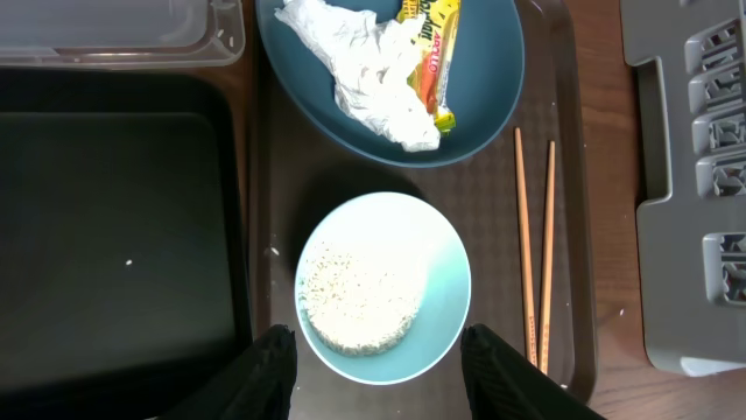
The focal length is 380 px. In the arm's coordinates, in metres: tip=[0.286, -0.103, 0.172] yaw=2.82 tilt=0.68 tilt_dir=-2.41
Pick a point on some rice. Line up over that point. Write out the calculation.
Rice: at (361, 291)
Spot straight below the gripper: (276, 289)
Error right in the picture ≈ 0.056 m
Error up in the picture ≈ -0.001 m
Picture right, in the arm's axes = (cos(yaw), sin(yaw)) = (cos(2.82), sin(2.82)) = (-0.949, 0.316)
Picture up, in the arm's axes = (-sin(yaw), cos(yaw)) = (-0.316, -0.949)
Move = error right · picture right + error up · picture up = 0.056 · (-0.949, 0.316) + (-0.001) · (-0.316, -0.949) = (-0.053, 0.019) m
New position = tip + move = (0.286, -0.103) + (-0.053, 0.019) = (0.233, -0.084) m
Distance to move = √((-0.053)² + 0.019²) = 0.056 m
Already lined up (within 0.02 m)? 0.056 ≥ 0.02, so no
